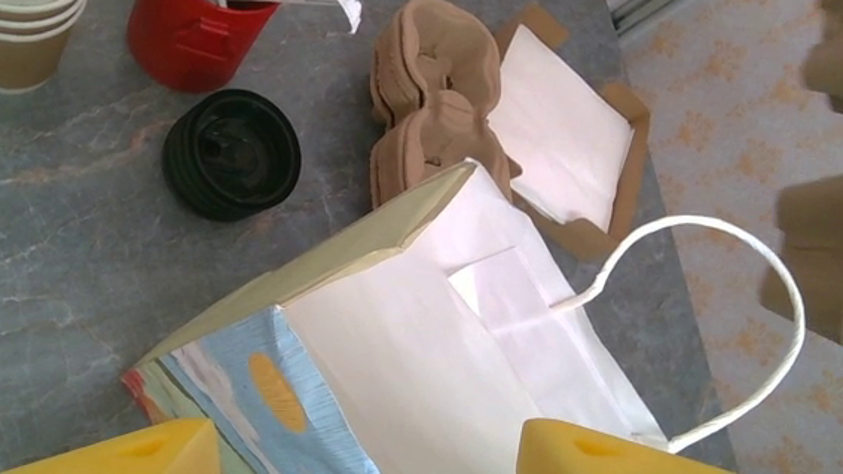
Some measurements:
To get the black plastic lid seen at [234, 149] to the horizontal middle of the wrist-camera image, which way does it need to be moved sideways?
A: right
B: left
A
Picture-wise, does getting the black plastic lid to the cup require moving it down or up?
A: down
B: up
B
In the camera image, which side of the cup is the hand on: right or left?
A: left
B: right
B
